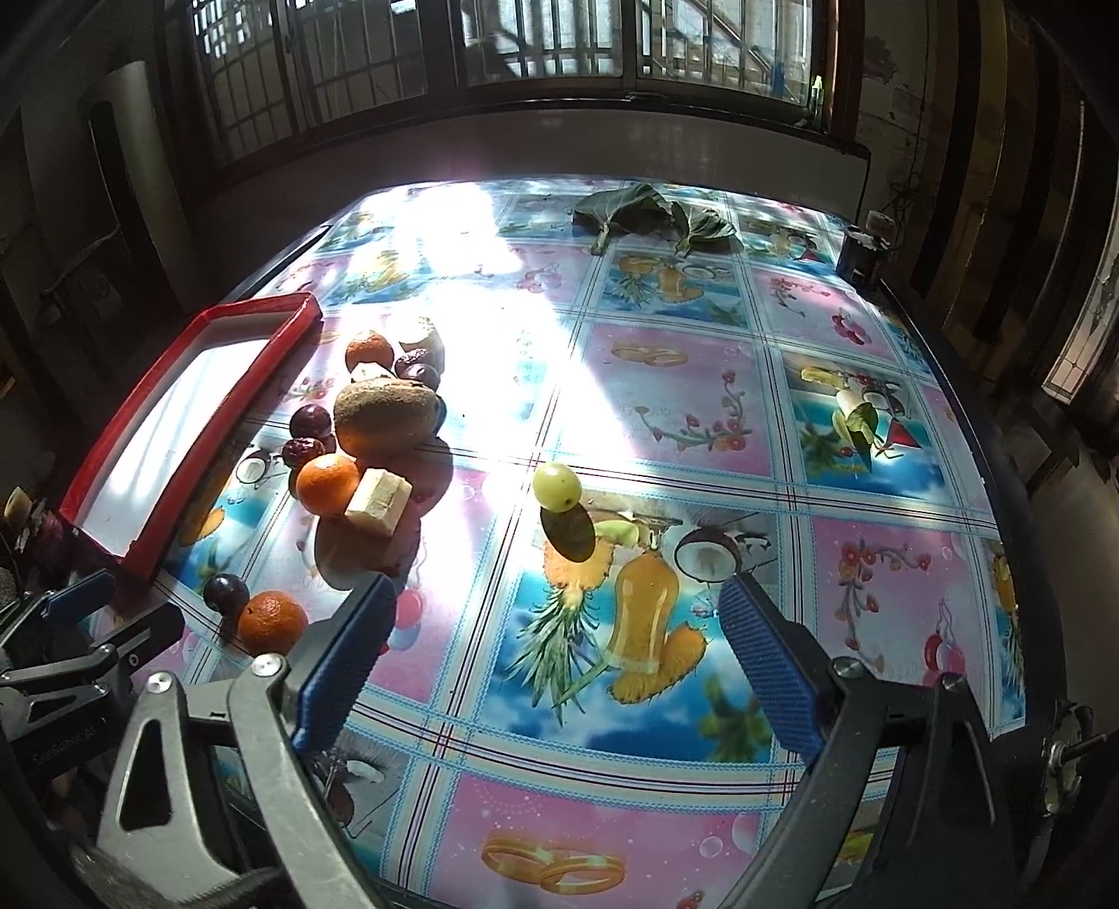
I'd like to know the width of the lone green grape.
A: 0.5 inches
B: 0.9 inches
B

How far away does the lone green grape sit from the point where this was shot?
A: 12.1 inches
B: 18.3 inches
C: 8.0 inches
C

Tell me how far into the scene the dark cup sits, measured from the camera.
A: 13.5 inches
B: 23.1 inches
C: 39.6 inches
A

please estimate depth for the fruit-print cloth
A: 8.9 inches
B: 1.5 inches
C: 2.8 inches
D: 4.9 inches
D

